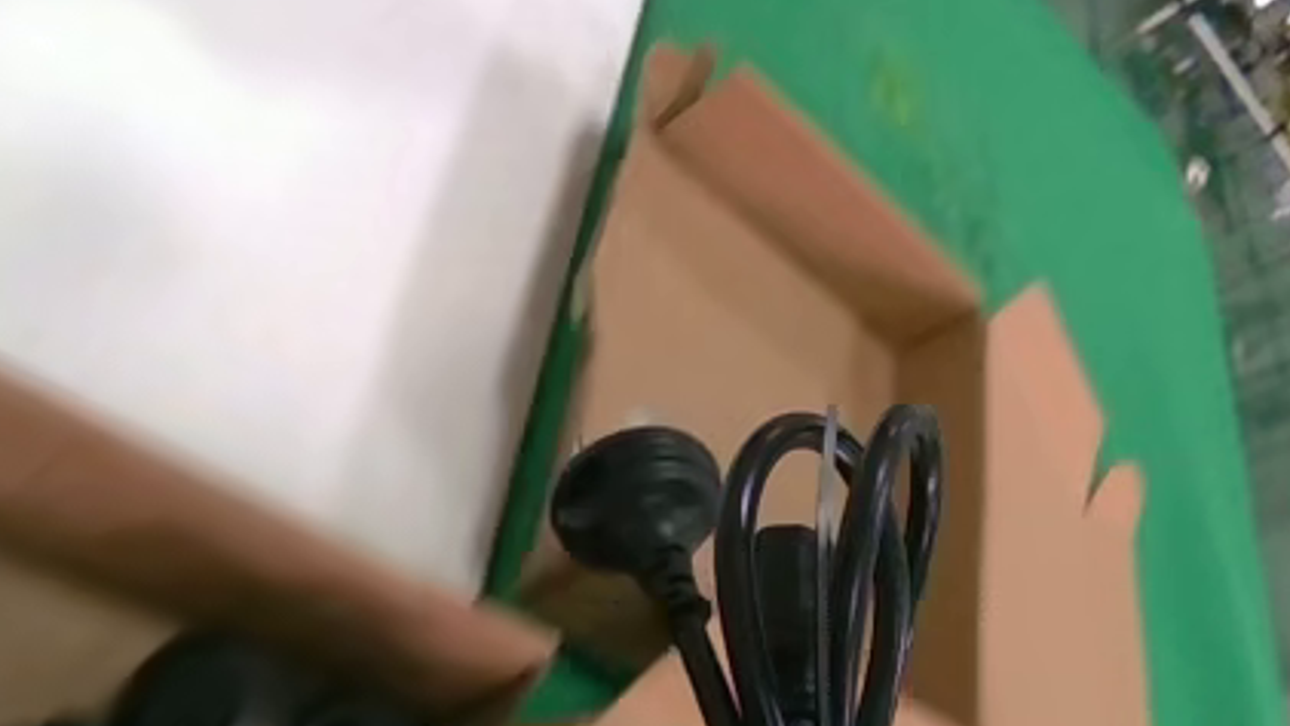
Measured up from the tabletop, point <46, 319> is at 0.0 cm.
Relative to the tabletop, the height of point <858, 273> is 2.3 cm.
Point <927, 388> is 2.2 cm above the tabletop.
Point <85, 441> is 5.6 cm above the tabletop.
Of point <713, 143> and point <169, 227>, point <713, 143> is higher.
